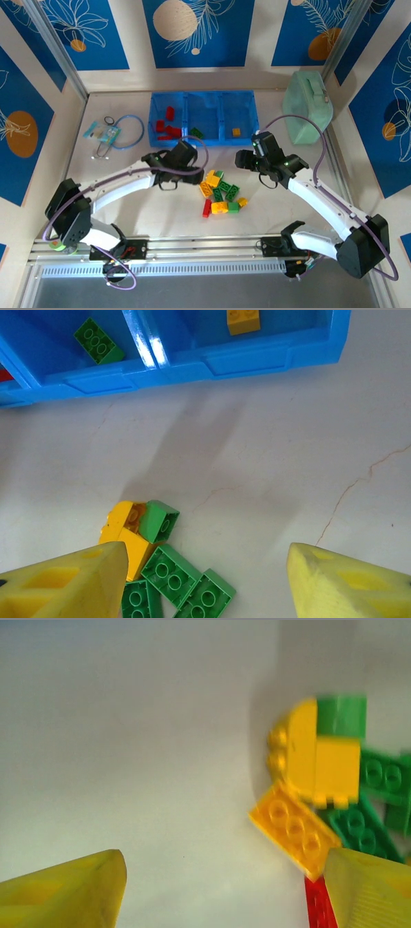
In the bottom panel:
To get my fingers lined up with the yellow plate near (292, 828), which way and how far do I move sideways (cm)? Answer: right by 4.6 centimeters
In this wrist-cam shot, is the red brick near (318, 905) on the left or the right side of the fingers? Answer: right
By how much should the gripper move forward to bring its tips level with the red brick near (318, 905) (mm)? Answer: 60 millimeters
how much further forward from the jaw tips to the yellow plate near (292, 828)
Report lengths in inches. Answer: 3.0 inches
